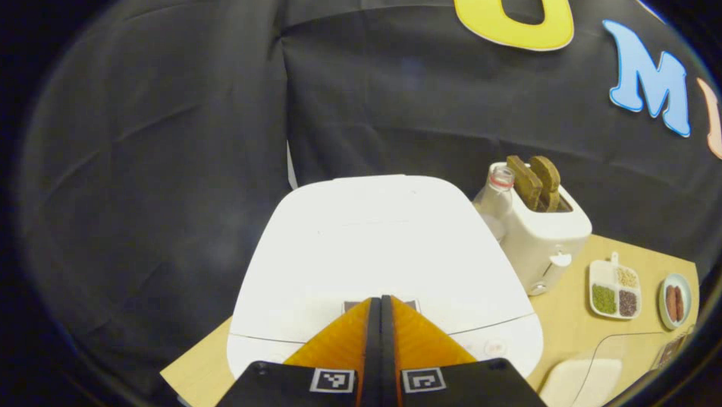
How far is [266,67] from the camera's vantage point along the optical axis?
616mm

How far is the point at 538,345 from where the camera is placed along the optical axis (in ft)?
0.351

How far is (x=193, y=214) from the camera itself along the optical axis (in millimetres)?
604

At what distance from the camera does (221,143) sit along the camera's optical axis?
0.610 meters

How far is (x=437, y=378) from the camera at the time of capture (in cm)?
6.2

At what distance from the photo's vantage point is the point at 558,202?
29.1 centimetres

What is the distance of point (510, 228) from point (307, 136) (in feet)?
2.285

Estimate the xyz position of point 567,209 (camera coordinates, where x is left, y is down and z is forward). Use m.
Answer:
(-0.325, 0.013, 0.280)

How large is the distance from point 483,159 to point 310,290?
1.830ft

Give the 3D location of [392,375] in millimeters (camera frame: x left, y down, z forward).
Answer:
(-10, 75, 70)

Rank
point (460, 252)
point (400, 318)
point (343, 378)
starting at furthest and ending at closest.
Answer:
point (460, 252), point (400, 318), point (343, 378)

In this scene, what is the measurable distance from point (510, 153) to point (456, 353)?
0.589 meters

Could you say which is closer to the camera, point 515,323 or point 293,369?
point 293,369

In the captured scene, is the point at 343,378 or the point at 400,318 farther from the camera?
the point at 400,318

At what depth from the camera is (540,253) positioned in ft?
0.883

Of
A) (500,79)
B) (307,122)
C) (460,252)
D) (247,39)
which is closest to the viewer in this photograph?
(460,252)

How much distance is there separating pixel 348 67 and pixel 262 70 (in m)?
0.281

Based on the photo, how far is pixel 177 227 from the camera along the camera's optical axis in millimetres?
563

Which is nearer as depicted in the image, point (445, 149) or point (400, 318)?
point (400, 318)

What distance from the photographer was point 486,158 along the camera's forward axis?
0.555 metres

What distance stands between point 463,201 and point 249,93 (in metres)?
0.693

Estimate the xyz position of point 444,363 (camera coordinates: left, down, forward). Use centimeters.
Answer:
(-3.2, 7.5, 7.4)

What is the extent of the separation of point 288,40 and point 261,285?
0.800 meters
